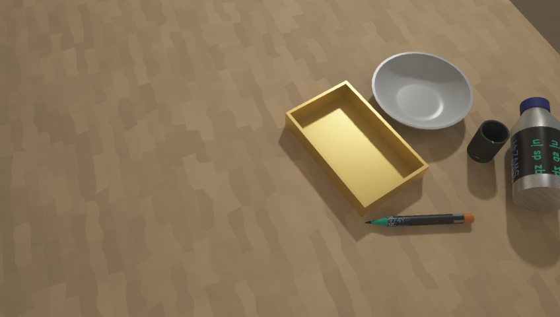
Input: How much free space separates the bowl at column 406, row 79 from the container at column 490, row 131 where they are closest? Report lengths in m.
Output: 0.02 m
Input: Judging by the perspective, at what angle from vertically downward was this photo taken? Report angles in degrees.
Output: 31 degrees
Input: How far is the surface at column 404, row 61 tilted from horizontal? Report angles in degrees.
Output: 54 degrees
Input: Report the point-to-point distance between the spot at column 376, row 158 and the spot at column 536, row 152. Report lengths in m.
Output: 0.16 m
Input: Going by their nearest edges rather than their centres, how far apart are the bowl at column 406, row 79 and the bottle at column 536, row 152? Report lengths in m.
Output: 0.05 m
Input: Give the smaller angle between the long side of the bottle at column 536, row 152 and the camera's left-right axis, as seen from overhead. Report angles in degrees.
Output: 77 degrees
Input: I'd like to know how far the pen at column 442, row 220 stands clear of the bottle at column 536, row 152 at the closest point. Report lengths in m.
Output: 0.04 m
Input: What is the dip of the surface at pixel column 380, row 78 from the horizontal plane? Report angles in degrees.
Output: 53 degrees
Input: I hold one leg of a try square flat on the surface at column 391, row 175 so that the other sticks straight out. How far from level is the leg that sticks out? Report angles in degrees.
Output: 90 degrees
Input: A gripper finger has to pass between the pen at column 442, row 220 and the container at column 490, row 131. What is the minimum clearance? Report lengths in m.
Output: 0.07 m
